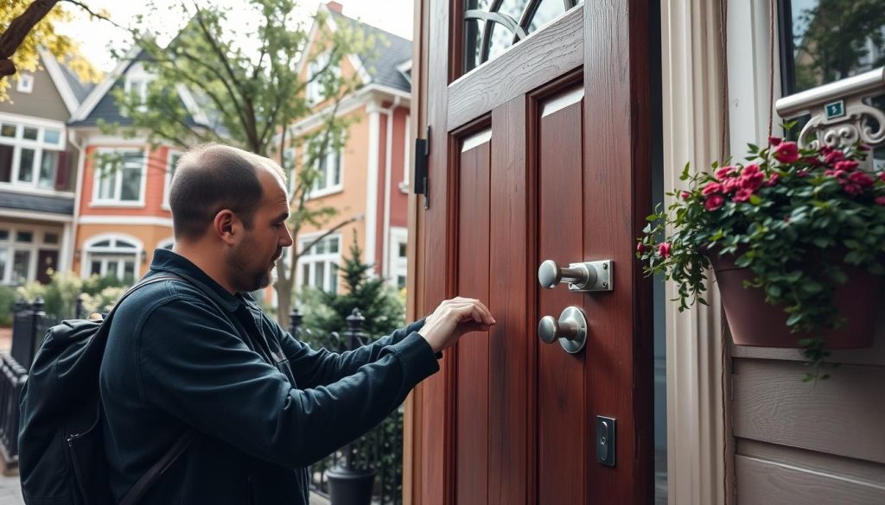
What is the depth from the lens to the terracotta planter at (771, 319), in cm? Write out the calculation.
Edges: (714, 276), (884, 292)
Actual span across the view ≈ 27.8 cm
Span in pixels = sqrt((884 - 714)^2 + (292 - 276)^2) = 171 px
Focal length ≈ 600 px
Depth = focal length * actual span / span in pixels = 600 * 27.8 / 171 = 97.5 cm
